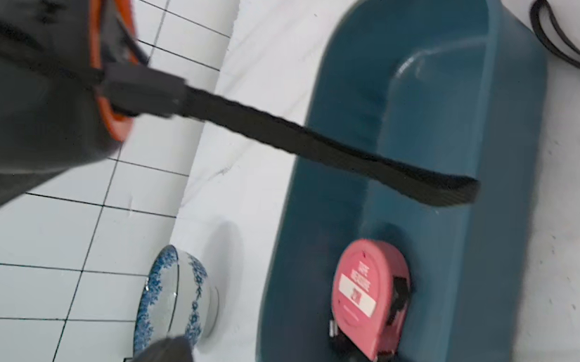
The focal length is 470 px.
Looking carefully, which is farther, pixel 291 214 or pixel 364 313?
pixel 291 214

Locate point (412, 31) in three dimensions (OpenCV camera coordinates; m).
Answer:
(0.085, -0.097, 0.311)

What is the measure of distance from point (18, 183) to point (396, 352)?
229 mm

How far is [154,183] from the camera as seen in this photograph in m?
0.786

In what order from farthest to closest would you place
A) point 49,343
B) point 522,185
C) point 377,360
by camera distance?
point 49,343 → point 377,360 → point 522,185

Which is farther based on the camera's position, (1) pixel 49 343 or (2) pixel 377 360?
(1) pixel 49 343

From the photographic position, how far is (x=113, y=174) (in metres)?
0.764

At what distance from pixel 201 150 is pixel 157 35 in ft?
0.592

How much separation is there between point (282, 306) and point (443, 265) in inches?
4.42

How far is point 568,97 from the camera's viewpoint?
0.225 metres

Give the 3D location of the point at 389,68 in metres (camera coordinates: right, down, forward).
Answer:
(0.076, -0.080, 0.346)

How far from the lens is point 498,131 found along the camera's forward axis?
0.202 m

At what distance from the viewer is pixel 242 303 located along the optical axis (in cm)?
52.3

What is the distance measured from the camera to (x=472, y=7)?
25.6cm

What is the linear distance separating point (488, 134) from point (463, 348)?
0.085 metres

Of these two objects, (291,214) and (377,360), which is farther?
(291,214)

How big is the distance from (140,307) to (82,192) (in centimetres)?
21.8

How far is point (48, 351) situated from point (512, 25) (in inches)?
28.95

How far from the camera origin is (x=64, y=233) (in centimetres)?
74.8

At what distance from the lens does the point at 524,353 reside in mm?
229

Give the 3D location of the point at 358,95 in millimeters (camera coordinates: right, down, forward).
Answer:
(52, -60, 349)

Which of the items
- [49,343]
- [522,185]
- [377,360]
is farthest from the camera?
[49,343]

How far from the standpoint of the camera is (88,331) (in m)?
0.773
